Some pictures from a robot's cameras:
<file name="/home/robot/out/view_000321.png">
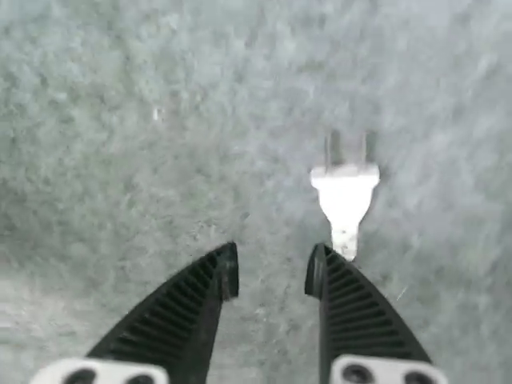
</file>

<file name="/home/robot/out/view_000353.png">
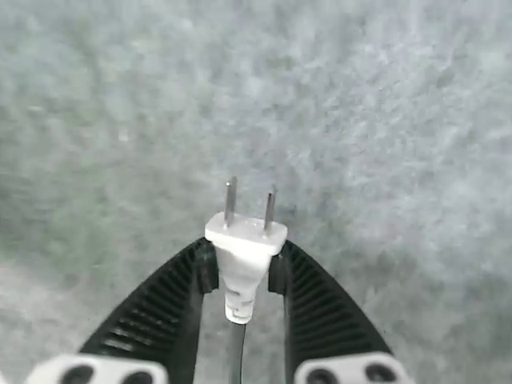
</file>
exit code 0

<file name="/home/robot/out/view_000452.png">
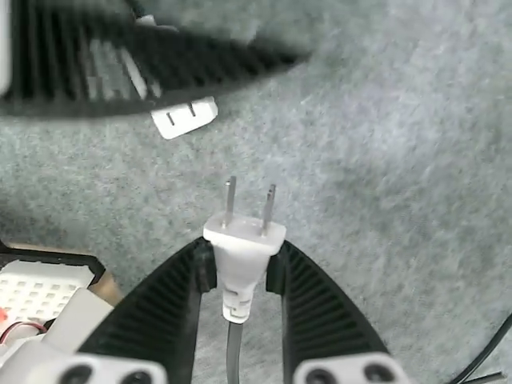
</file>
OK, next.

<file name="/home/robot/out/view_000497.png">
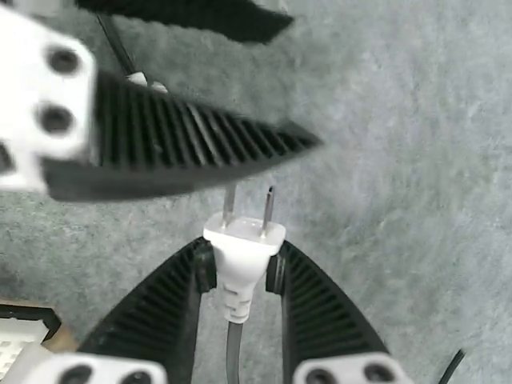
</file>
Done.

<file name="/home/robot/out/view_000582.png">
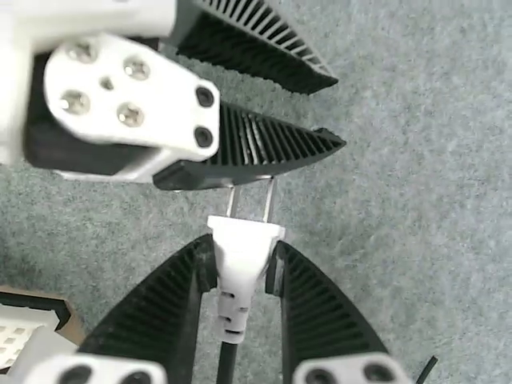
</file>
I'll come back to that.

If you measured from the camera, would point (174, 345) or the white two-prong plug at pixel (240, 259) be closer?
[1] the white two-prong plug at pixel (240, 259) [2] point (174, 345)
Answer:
[2]
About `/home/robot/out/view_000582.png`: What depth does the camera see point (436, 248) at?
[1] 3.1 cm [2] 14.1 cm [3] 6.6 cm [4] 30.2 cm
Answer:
[4]
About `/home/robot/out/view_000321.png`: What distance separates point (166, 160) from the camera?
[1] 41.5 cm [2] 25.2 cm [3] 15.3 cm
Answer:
[3]
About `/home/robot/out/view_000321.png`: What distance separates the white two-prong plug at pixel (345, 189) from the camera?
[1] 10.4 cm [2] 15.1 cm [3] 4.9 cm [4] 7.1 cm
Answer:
[2]
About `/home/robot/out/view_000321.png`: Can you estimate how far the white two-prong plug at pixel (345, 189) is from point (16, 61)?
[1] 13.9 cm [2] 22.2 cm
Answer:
[1]
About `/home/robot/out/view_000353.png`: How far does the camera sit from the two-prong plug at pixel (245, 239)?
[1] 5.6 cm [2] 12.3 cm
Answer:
[2]
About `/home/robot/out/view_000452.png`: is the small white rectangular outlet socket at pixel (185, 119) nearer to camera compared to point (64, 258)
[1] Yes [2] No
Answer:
[1]
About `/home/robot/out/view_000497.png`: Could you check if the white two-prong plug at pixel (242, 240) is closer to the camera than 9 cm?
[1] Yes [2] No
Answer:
[2]
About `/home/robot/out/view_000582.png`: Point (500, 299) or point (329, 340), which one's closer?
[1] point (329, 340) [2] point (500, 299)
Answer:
[1]
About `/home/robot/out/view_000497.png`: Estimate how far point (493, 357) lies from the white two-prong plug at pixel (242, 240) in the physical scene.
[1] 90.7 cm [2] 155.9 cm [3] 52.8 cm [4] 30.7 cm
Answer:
[4]
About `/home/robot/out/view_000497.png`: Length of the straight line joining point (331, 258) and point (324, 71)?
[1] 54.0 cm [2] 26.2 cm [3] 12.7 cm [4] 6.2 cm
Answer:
[3]
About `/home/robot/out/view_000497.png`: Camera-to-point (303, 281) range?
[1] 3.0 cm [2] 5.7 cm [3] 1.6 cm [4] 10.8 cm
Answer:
[4]
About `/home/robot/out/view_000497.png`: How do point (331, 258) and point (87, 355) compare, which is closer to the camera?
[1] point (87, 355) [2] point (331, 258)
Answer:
[1]
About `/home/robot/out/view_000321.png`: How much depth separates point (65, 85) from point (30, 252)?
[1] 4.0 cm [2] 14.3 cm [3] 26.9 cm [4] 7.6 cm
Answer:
[1]
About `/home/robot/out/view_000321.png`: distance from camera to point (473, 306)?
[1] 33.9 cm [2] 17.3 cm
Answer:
[2]
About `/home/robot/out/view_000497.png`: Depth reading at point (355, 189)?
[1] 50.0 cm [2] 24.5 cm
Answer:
[2]
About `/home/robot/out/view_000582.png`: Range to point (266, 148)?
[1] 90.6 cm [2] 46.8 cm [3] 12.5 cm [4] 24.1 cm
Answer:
[3]
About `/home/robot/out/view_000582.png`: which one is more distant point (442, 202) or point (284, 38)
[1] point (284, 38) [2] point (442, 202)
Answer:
[2]
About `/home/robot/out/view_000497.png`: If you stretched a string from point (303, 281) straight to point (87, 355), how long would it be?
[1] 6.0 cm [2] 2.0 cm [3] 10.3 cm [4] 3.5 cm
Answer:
[1]
